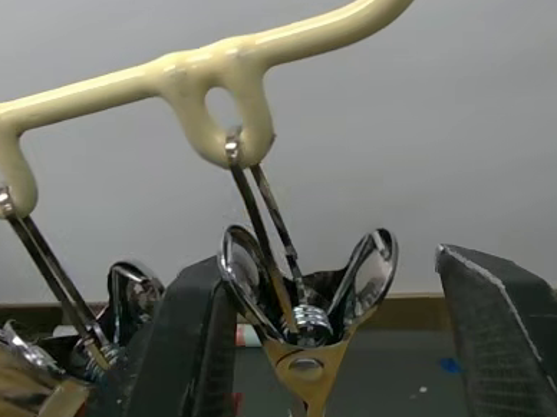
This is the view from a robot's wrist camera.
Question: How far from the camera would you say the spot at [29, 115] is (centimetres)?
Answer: I'd say 11.4 cm.

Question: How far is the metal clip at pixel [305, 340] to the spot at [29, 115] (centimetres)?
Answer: Approximately 7.2 cm.

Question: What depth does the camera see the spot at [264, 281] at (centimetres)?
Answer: It's about 11.0 cm away.

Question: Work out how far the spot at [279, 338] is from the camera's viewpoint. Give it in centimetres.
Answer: Roughly 11.0 cm from the viewpoint.

